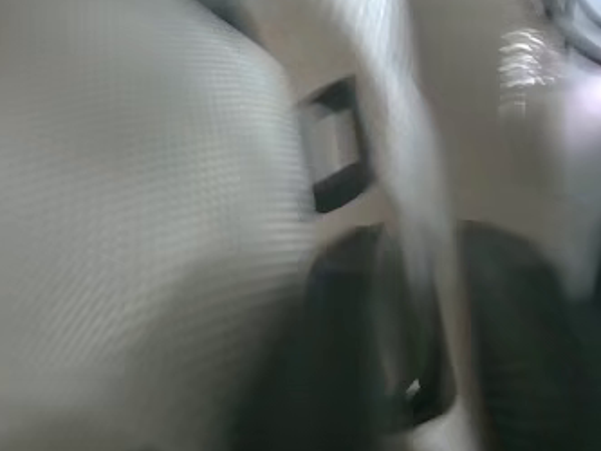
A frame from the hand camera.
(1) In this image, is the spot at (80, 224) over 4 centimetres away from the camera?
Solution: Yes.
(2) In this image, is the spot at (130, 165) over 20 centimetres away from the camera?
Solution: No.
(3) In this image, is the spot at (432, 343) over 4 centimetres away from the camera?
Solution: Yes.
